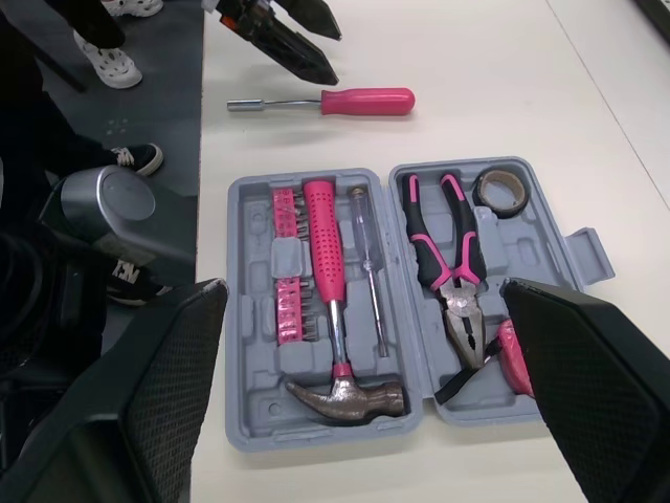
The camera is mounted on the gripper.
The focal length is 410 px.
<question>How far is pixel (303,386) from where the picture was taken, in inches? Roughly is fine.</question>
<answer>Approximately 10 in.</answer>
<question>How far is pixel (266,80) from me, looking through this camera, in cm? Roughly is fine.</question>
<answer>Roughly 40 cm from the viewpoint.</answer>
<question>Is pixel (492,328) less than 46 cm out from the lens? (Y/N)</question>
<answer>Y.</answer>
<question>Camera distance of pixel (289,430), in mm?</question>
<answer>The camera is 246 mm from pixel (289,430).</answer>
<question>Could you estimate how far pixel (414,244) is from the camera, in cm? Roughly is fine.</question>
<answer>About 30 cm from the camera.</answer>
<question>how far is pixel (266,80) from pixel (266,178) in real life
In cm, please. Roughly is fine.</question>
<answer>Estimated: 13 cm.</answer>
